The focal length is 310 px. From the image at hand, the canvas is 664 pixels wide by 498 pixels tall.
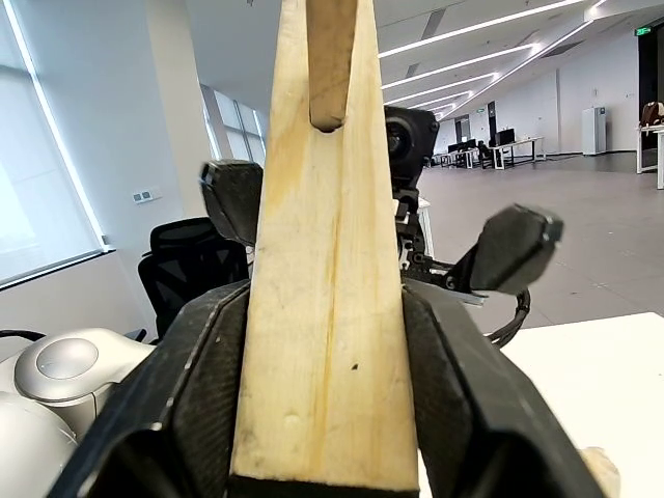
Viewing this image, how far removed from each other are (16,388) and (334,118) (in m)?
0.304

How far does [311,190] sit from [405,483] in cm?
7.3

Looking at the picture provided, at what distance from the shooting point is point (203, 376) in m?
0.062

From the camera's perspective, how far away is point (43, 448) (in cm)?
20.8

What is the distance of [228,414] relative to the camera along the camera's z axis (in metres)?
0.069

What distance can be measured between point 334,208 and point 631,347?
2.272 ft

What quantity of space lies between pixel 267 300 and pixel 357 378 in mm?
28

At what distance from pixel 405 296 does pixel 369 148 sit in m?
0.044

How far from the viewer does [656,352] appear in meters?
0.502

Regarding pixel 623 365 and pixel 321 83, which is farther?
pixel 623 365

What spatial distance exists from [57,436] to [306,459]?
25.1cm

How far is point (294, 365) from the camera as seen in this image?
72mm

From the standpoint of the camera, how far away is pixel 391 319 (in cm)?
7.6

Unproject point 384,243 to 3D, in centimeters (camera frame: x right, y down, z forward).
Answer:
(1.5, -0.7, 8.2)

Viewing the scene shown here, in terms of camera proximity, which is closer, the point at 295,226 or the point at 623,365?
the point at 295,226

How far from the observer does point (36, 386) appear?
0.775ft

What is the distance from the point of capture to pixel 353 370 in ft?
0.236

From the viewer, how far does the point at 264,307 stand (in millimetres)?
77

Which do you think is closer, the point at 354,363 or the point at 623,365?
the point at 354,363

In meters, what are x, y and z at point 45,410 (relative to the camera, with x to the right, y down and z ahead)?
(-0.204, 0.102, 0.225)

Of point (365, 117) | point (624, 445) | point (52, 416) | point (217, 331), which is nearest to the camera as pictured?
point (217, 331)

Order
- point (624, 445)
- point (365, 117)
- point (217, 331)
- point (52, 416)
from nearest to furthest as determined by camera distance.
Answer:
1. point (217, 331)
2. point (365, 117)
3. point (52, 416)
4. point (624, 445)

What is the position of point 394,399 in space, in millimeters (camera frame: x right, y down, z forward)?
(15, 29, 70)
